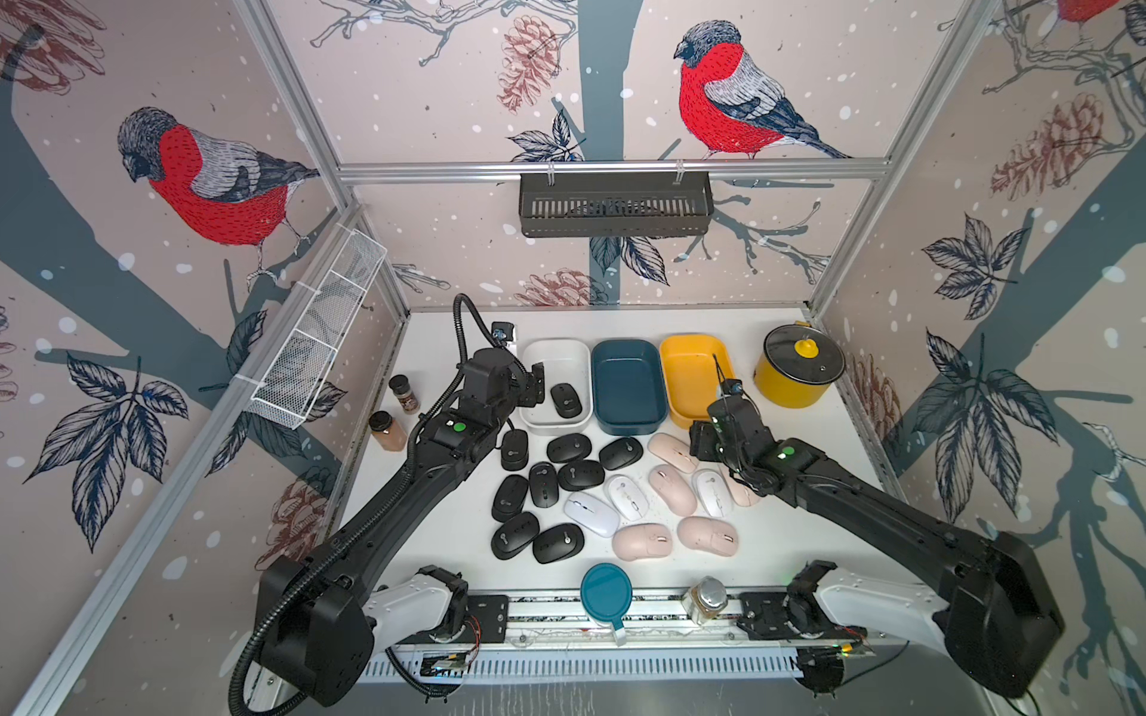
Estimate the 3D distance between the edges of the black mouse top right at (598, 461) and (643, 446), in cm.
10.1
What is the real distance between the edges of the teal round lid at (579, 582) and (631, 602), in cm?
8.8
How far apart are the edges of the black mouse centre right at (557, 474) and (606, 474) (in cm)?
10.1
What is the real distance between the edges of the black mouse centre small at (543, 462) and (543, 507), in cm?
8.8
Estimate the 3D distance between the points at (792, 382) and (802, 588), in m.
0.410
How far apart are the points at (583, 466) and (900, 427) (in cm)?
68.7
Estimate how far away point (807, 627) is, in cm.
66.2
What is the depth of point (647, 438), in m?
0.969
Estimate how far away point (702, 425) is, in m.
0.753
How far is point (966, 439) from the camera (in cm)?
75.4
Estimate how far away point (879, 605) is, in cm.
54.3
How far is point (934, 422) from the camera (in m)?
0.827
